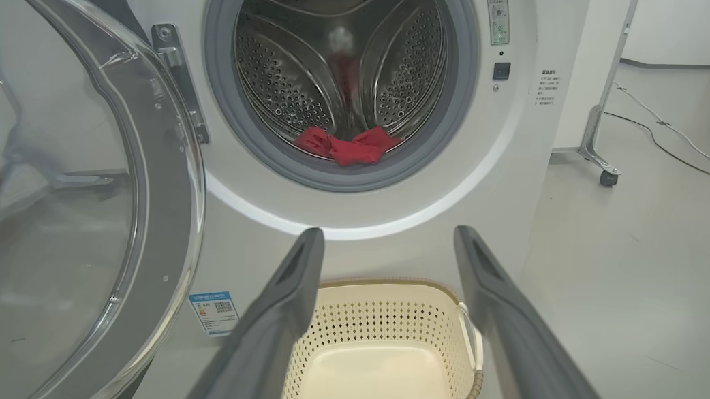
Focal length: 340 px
The distance from the camera to the point at (95,201) is 263 mm.
The point at (302,48) is more remote from the camera than the point at (431,303) by 169 mm.
The distance of the point at (302,48) from the point at (503,169) is about 477 mm.
For the point at (503,169) versus the point at (289,80), the deeper object is the point at (289,80).
Taking the point at (413,195) as the reference, the point at (676,152) is farther away by 687 mm.
The point at (676,152) and the point at (95,201) are 1705 mm apart.
